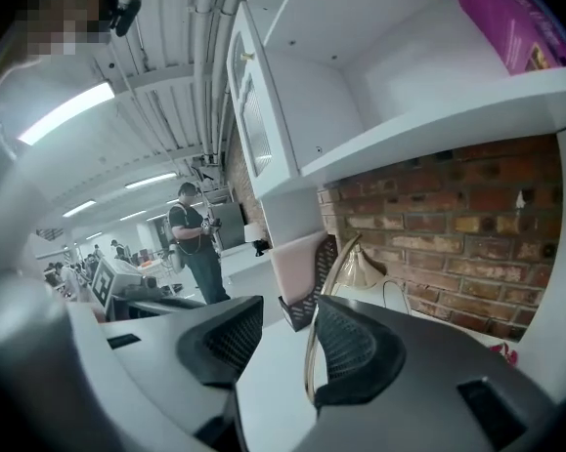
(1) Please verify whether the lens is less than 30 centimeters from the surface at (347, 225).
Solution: No.
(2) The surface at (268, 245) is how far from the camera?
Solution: 179.5 centimeters.
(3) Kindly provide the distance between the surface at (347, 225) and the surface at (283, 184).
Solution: 40.8 centimeters.
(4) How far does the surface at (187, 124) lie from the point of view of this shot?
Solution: 194.3 centimeters.
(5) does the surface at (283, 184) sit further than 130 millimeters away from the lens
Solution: Yes.
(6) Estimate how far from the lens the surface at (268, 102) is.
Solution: 23.0 centimeters.
